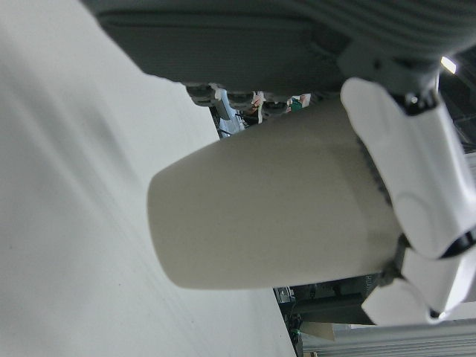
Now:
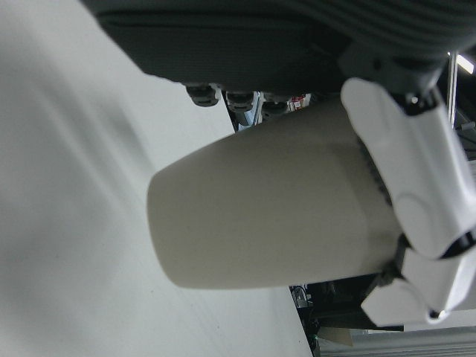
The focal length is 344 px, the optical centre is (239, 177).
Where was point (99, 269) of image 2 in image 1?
[59, 261]
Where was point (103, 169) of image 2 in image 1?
[67, 159]
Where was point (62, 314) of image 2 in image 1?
[15, 307]
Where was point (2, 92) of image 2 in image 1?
out of view
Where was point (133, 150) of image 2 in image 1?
[101, 140]
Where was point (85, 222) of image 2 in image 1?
[45, 213]
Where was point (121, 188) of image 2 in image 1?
[87, 178]
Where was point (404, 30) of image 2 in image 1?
on the gripper
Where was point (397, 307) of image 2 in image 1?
moved
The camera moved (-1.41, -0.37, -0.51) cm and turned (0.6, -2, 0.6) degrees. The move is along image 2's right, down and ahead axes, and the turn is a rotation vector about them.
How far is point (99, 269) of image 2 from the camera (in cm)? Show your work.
In image 1: (59, 261)
Lens distortion: small
Without the rotation = (59, 261) rotated by (-0.6, 2, -0.6) degrees = (74, 265)
Disparity in x = 74 - 99 = -25 px
Pixels from centre = 74 - 239 = -165 px
Depth = (focal length * move right - pixels from centre * move ahead) / disparity = (344 * (-1.41) - (-165) * (-0.51)) / (-25) = (-485.04 - 84.15) / (-25) = -569.19 / (-25) = 22.8 cm
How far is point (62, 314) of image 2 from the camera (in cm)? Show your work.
In image 1: (15, 307)
Lens distortion: small
Without the rotation = (15, 307) rotated by (-0.6, 2, -0.6) degrees = (32, 311)
Disparity in x = 32 - 62 = -30 px
Pixels from centre = 32 - 239 = -207 px
Depth = (focal length * move right - pixels from centre * move ahead) / disparity = (344 * (-1.41) - (-207) * (-0.51)) / (-30) = (-485.04 - 105.57) / (-30) = -590.61 / (-30) = 19.7 cm
